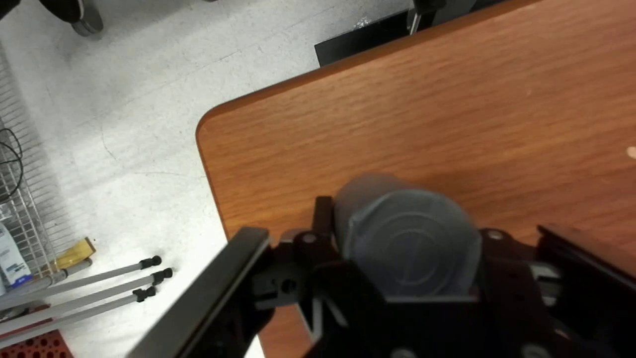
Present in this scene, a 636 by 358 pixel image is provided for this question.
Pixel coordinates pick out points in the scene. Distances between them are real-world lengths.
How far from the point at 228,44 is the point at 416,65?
88.0 centimetres

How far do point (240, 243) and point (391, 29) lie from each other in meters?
0.843

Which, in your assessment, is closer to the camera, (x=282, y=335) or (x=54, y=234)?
(x=282, y=335)

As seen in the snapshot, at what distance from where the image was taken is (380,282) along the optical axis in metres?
0.115

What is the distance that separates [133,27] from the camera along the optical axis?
38.97 inches

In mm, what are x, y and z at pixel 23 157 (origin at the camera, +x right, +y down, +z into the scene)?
(-896, -68, 1106)

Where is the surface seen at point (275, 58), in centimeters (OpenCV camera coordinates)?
(-11.1, -30.7, 92.5)

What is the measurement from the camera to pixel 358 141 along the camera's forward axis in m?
0.174

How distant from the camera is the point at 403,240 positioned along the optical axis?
11.7 cm

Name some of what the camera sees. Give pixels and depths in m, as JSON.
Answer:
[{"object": "dark grey cylinder", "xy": [412, 244], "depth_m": 0.117}]

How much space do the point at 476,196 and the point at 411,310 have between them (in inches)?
3.65

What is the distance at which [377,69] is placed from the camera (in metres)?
0.167

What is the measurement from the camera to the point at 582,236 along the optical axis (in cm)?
12.0

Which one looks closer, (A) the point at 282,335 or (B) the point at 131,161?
(A) the point at 282,335

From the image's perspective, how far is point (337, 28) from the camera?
0.885 metres

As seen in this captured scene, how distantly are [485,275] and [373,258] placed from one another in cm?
3.2

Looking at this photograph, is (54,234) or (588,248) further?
(54,234)

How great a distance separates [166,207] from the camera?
1.032 m
